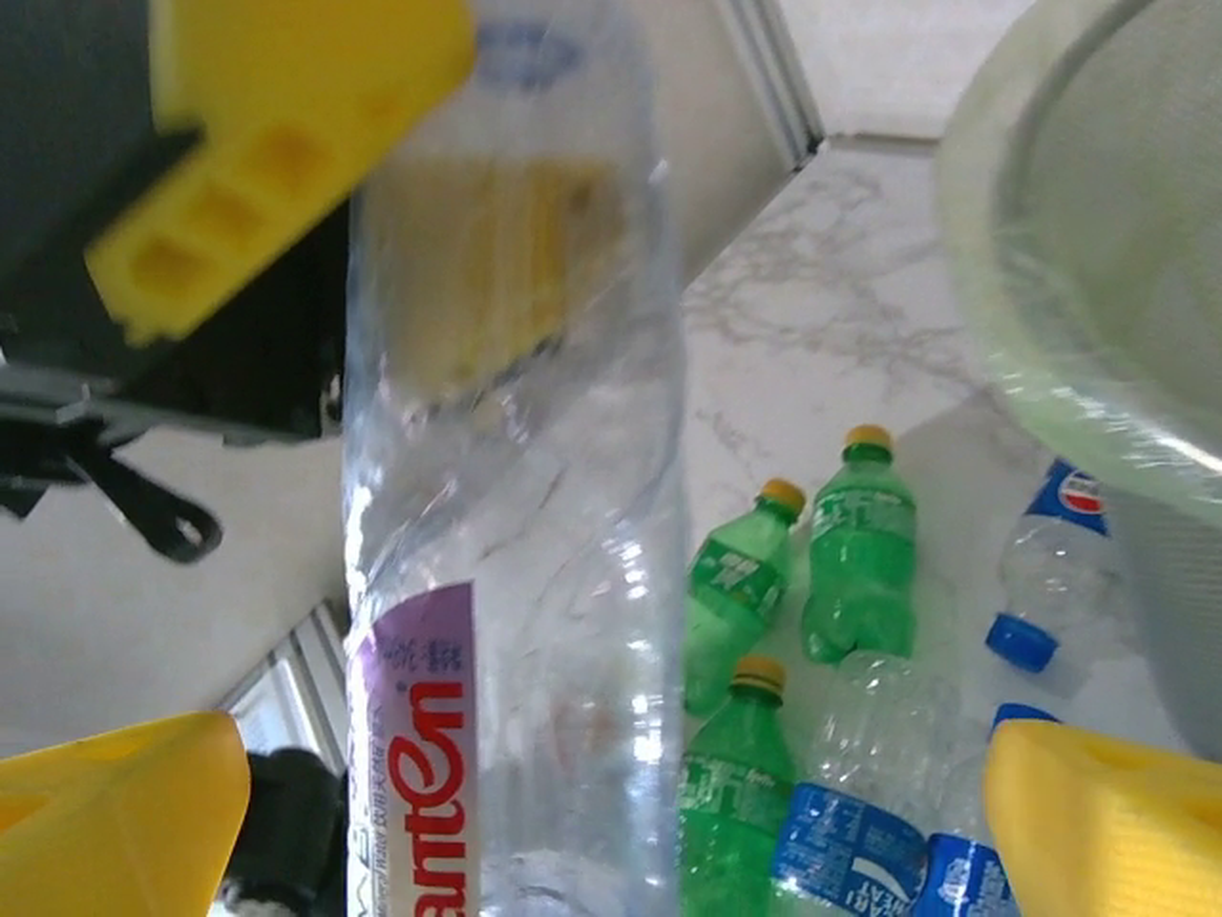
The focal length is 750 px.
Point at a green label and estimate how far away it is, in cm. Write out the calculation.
Location: (745, 793)
Opposite edges: (727, 817), (740, 765)
Apparent span = sqrt((740 - 727)^2 + (817 - 765)^2) = 54 px
Physical span: about 2.6 cm
Distance from the camera = focal length * physical span / apparent span = 750 * 2.6 / 54 = 36.1 cm
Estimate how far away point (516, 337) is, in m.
0.117
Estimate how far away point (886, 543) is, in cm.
42.6
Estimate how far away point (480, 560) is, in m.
0.118
